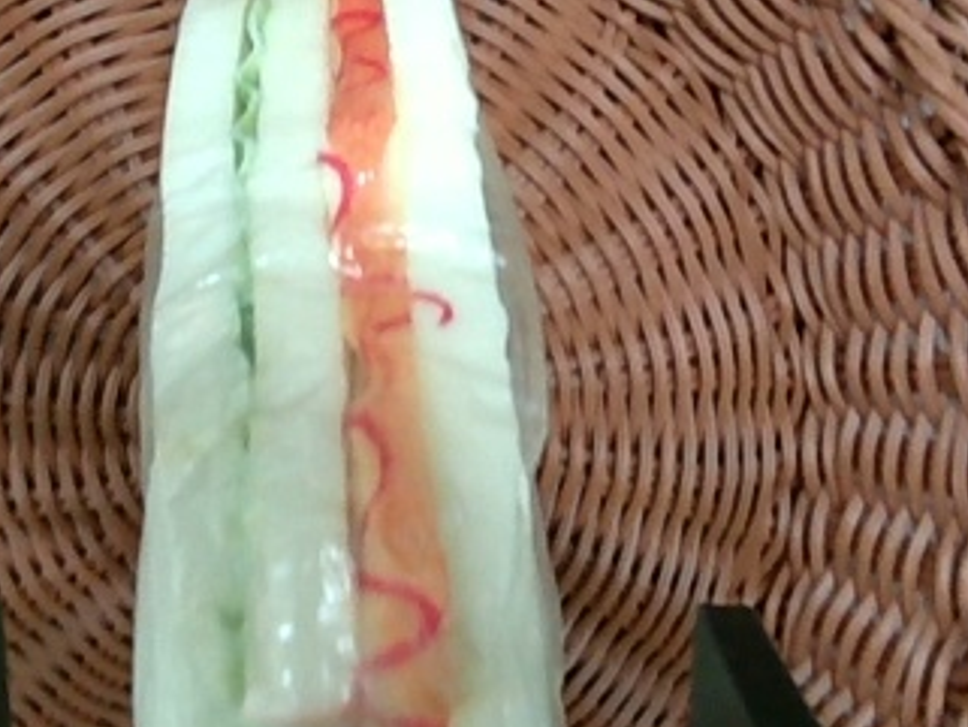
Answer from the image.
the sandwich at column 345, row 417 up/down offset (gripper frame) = up: 4cm
